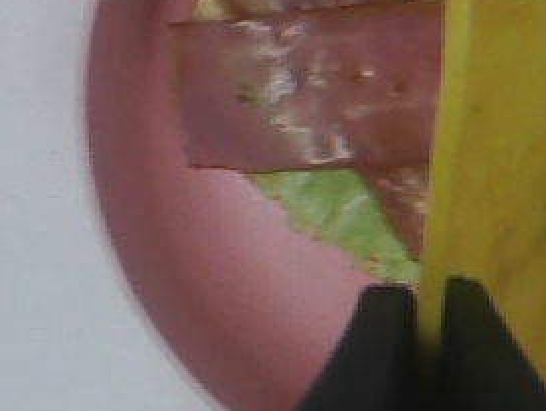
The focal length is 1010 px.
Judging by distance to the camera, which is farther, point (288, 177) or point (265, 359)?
point (265, 359)

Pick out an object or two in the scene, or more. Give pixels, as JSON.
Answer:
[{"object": "cheese", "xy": [518, 156]}]

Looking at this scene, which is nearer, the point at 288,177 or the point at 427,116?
the point at 427,116

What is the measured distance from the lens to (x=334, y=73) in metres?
0.264

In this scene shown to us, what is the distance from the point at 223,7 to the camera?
0.900ft

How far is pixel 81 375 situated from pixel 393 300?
23.7 centimetres

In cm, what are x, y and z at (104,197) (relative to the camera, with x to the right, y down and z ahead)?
(-4.6, -0.3, 29.1)

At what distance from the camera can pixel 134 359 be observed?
32.8 cm

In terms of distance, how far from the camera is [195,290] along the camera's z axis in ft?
0.986

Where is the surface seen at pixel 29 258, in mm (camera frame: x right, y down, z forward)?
(-75, 16, 336)

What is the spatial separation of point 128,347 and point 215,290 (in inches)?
1.65

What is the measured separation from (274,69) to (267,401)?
93 millimetres

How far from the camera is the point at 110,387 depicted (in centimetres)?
33.2

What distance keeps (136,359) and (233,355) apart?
44 mm

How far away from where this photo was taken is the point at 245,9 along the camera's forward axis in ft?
0.888

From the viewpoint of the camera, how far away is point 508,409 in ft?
0.293

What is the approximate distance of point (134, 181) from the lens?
0.976ft
